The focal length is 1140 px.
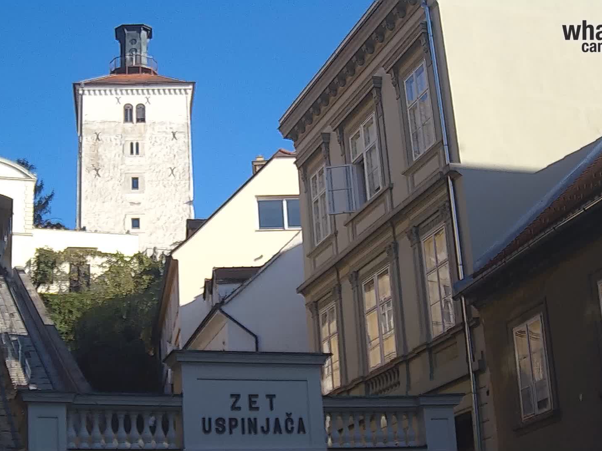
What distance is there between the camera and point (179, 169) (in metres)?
79.1

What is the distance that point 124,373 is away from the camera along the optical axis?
1586 inches

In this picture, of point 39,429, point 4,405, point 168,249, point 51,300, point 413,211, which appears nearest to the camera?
point 39,429

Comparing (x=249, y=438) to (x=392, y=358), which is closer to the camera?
(x=249, y=438)

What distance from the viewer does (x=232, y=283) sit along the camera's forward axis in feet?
107

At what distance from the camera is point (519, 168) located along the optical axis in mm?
19334

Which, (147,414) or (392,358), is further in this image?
(392,358)

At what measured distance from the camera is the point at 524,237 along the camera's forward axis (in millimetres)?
16713

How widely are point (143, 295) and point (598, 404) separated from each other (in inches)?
1273

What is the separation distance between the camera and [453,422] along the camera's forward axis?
15.9m

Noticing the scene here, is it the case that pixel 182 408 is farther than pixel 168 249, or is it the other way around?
pixel 168 249

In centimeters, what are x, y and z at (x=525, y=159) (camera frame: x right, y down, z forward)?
(381, -112, 1942)

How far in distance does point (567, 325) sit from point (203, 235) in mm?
22694

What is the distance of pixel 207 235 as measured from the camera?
122 ft

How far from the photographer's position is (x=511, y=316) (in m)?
17.2

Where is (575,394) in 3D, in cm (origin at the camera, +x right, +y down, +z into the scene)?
(371, 229, 1547)

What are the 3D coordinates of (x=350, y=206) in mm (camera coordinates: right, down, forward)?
(996, -388, 22736)

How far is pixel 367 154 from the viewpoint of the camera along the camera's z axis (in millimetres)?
22838

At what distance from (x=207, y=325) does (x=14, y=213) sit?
25.8 m

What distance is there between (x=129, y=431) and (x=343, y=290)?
10.0m

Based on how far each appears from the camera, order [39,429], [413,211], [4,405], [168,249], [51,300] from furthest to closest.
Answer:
[168,249], [51,300], [4,405], [413,211], [39,429]

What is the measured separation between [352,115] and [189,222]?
21570 millimetres

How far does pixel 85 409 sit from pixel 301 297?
58.5ft
